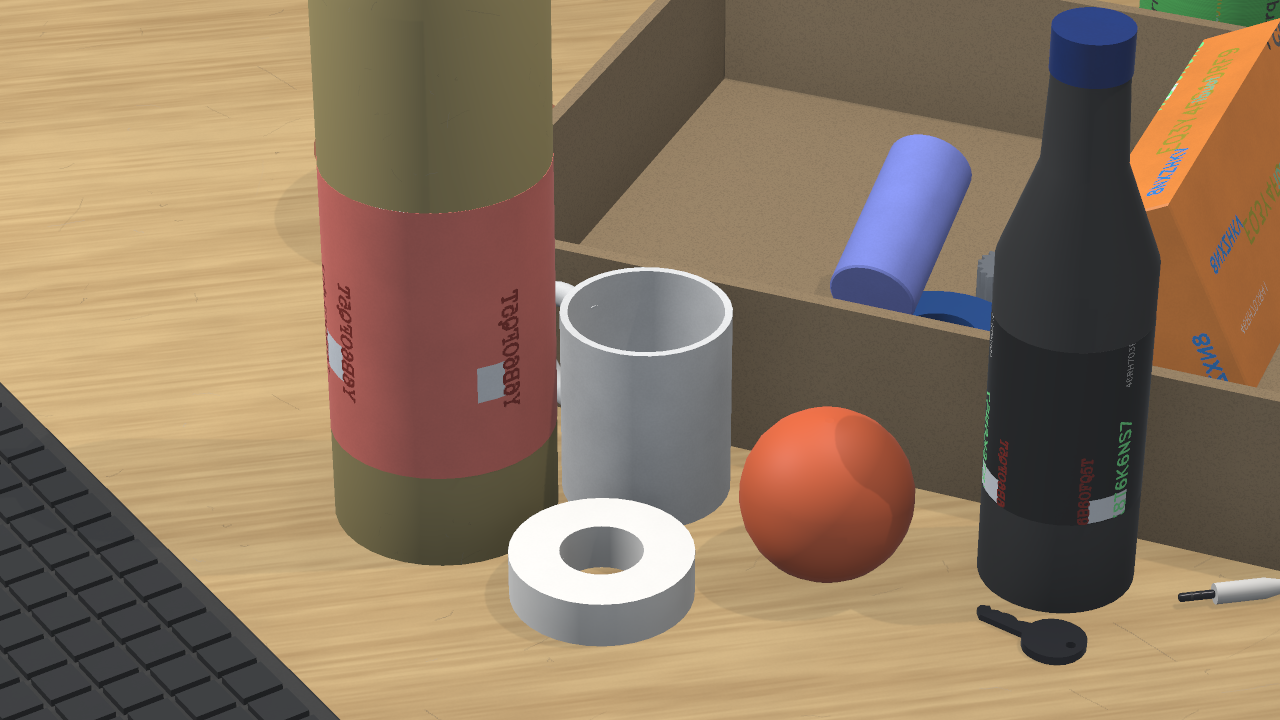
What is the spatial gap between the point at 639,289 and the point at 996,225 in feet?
0.797

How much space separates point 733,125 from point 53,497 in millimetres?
428

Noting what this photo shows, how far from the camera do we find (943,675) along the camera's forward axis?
1333 millimetres

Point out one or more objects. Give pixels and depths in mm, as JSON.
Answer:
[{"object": "plug", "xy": [1236, 591], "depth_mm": 1367}]

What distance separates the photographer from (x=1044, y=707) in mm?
1316

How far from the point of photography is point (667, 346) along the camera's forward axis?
56.79 inches

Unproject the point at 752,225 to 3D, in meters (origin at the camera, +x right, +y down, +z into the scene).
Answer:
(0.050, -0.060, 1.611)

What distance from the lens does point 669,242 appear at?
5.245ft

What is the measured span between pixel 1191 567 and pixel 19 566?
0.445 m

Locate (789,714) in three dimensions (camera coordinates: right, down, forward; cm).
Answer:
(5.4, 12.8, 131.3)

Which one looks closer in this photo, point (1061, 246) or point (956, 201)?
point (1061, 246)

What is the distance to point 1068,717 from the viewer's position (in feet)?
4.302

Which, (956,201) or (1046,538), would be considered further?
(956,201)

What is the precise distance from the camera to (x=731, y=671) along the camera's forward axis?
1.335m

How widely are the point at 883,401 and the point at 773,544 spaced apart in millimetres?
98

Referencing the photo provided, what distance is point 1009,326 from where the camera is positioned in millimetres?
1315

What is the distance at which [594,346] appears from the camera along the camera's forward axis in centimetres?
137.7
